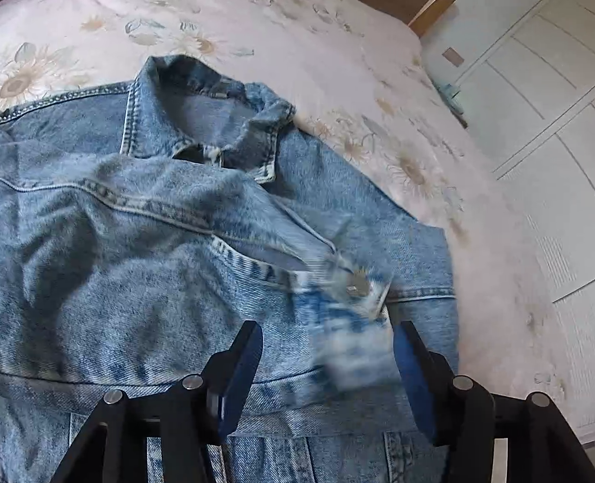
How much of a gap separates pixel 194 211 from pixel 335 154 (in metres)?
0.191

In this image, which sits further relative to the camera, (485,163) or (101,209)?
(485,163)

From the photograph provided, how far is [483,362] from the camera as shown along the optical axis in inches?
10.45

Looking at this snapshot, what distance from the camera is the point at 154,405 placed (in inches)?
2.61

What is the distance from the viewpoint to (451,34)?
126.3 centimetres

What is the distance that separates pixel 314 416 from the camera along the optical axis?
0.513 feet

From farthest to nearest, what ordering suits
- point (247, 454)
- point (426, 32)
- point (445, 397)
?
point (426, 32), point (247, 454), point (445, 397)

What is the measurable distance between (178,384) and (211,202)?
0.396ft

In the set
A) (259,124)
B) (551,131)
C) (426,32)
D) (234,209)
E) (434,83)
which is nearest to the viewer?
(234,209)

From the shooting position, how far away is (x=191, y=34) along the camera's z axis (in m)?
0.345

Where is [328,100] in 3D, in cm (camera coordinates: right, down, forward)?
(4.2, -21.5, 39.5)

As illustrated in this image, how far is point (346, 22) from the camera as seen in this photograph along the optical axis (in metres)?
0.837

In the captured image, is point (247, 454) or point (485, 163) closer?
point (247, 454)

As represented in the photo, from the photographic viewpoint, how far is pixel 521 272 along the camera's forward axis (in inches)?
17.91

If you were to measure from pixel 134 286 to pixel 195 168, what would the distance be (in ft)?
0.289

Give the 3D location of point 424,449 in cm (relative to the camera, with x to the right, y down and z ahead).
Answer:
(10.3, 17.6, 17.5)

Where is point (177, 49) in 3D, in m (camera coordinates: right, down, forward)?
(-0.176, -0.270, 0.309)

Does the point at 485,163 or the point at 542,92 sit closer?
the point at 485,163

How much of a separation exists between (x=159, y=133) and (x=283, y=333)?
0.182m

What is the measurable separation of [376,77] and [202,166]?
0.629 m

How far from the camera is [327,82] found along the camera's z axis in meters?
0.436

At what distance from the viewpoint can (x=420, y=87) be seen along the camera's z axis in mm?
824

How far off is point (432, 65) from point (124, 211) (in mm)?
2041
